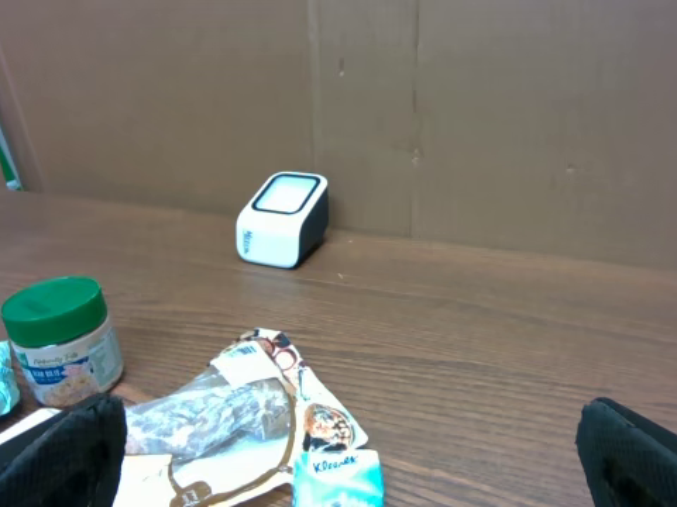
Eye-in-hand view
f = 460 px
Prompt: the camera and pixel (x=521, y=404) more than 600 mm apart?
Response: No

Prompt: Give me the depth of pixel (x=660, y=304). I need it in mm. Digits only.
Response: 469

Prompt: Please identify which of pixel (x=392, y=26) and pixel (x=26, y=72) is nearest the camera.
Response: pixel (x=392, y=26)

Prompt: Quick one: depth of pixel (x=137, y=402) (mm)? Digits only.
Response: 374

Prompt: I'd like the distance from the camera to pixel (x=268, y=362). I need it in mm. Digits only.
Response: 358

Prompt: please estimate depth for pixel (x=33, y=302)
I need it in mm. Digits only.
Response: 356

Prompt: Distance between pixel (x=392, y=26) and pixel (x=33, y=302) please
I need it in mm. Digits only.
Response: 471

